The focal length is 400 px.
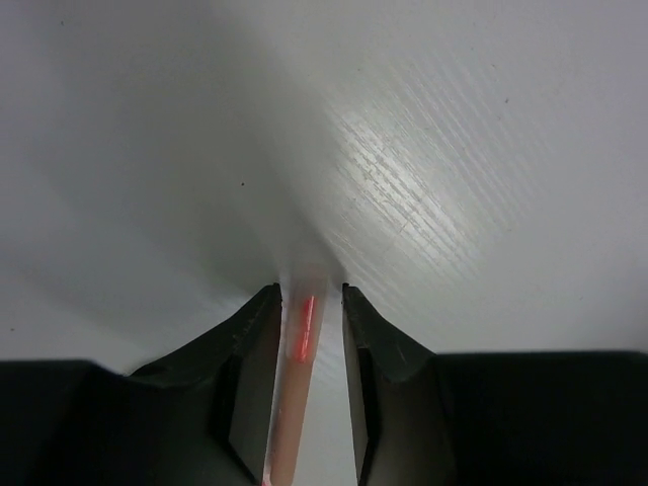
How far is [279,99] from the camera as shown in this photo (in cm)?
12.3

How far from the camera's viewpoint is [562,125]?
139 millimetres

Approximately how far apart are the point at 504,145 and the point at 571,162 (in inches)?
1.14

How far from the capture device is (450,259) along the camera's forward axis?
6.12 inches

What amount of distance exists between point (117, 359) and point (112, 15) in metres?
0.119

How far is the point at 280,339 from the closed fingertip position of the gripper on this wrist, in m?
0.026

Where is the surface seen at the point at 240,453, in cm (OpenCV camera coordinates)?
(-1.7, 4.2, 7.8)

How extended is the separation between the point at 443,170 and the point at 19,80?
13.3 centimetres

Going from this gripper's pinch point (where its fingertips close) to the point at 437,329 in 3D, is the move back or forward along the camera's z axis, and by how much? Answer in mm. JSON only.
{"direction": "forward", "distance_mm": 20}

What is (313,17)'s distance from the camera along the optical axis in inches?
4.52

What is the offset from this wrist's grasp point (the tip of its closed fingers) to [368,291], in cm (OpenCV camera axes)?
(2.2, 0.0, 0.7)

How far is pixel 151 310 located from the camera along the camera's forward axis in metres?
0.146

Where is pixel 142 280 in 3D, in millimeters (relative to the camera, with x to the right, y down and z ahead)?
(-66, 13, 141)

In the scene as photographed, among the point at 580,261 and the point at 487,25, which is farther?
the point at 580,261

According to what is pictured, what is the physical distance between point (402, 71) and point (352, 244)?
61 mm

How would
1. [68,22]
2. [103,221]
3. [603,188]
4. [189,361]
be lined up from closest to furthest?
[189,361]
[68,22]
[103,221]
[603,188]

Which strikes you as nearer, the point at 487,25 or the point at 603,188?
the point at 487,25

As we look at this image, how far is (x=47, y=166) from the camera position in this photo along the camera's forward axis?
0.121 meters

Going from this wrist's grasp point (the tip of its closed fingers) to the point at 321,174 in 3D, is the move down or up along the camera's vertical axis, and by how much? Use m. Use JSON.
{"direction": "up", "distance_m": 0.042}

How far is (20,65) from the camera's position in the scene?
0.358 ft

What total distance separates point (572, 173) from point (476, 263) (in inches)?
1.91

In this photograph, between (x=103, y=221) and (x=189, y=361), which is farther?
(x=103, y=221)

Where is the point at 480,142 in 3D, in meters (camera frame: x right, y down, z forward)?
(0.053, -0.035, 0.138)

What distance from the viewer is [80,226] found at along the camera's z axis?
0.426ft

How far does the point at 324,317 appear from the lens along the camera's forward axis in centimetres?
15.8

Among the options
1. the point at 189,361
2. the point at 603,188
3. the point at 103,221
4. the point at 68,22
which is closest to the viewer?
the point at 189,361

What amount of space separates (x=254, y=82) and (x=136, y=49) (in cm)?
3.4
